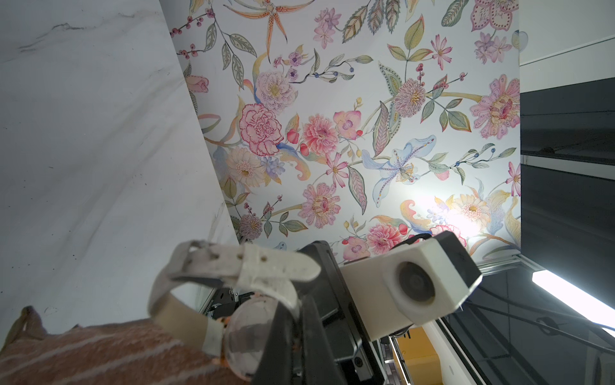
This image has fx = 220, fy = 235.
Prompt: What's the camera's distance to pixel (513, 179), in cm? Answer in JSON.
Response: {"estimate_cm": 69.4}

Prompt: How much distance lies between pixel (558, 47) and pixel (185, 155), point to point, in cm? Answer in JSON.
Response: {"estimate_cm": 230.7}

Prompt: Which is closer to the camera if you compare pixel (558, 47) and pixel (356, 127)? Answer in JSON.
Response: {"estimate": "pixel (356, 127)"}

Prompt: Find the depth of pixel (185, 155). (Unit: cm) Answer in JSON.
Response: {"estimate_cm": 50.4}

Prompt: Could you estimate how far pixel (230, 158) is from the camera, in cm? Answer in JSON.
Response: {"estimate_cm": 69.7}

